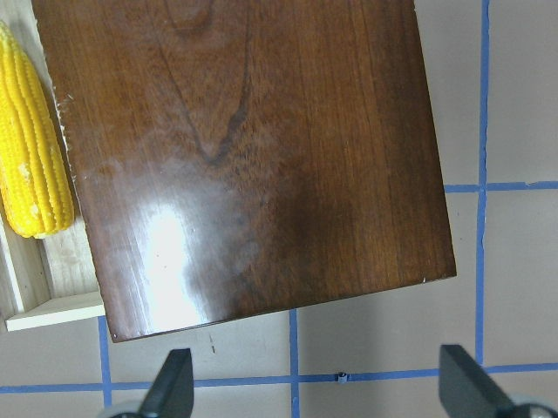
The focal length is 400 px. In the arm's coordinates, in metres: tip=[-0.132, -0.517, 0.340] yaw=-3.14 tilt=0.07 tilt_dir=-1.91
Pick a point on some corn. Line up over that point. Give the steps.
Corn: at (33, 182)
Spot straight below the gripper: (295, 280)
Offset right in the image ≈ -0.209 m
Offset up in the image ≈ 0.076 m
Image right, in the arm's axes = (cos(yaw), sin(yaw)) = (cos(-3.14), sin(-3.14)) = (-1.000, -0.002)
Image up, in the arm's axes = (-sin(yaw), cos(yaw)) = (0.002, -1.000)
Move = offset right · image right + offset up · image up = -0.209 · (-1.000, -0.002) + 0.076 · (0.002, -1.000) = (0.209, -0.076) m
New position = tip + move = (-0.132, -0.517) + (0.209, -0.076) = (0.077, -0.593) m
Distance to move = √(0.209² + (-0.076)²) = 0.222 m
Lined up to begin with (within 0.02 m)? 0.222 ≥ 0.02, so no
